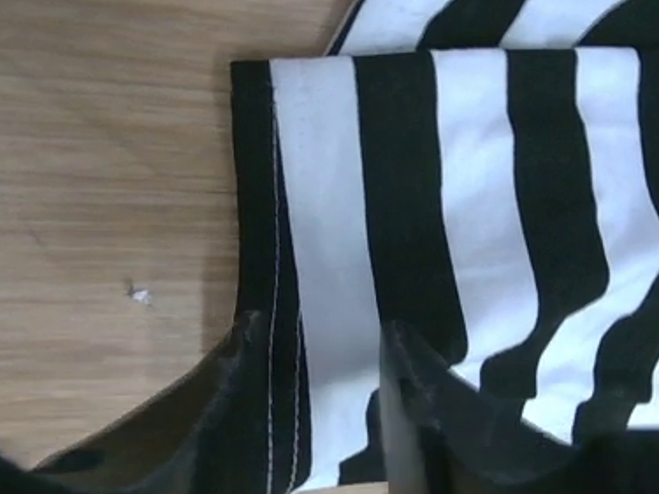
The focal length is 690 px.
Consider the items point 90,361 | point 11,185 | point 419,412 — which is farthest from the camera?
point 90,361

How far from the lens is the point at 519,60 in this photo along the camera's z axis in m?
0.168

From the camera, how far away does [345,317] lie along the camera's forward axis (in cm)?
17.7

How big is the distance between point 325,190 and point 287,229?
0.044ft

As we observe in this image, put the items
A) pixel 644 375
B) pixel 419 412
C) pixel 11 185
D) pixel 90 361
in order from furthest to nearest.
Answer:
pixel 644 375, pixel 90 361, pixel 11 185, pixel 419 412

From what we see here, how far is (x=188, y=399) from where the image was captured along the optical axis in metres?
0.096

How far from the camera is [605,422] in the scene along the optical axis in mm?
213

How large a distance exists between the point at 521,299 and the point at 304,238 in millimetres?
60

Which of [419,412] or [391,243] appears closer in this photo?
[419,412]

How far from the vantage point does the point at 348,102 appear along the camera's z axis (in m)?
0.160

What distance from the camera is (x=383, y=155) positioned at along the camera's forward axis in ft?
0.543

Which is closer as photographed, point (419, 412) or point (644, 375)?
point (419, 412)

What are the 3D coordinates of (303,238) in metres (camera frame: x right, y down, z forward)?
(-0.006, -0.002, 0.169)

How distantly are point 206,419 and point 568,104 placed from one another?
5.09 inches

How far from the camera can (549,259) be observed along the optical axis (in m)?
0.180

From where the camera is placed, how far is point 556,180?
0.178 metres

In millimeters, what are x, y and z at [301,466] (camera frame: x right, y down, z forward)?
(-7, 59, 186)

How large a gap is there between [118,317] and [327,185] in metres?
0.062

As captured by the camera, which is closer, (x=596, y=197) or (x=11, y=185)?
(x=11, y=185)

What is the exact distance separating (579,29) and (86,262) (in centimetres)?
13.5

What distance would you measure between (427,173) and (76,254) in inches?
3.42

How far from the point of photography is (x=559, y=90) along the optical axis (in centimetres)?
17.3

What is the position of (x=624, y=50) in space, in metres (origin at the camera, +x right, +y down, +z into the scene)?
(0.076, -0.051, 0.176)
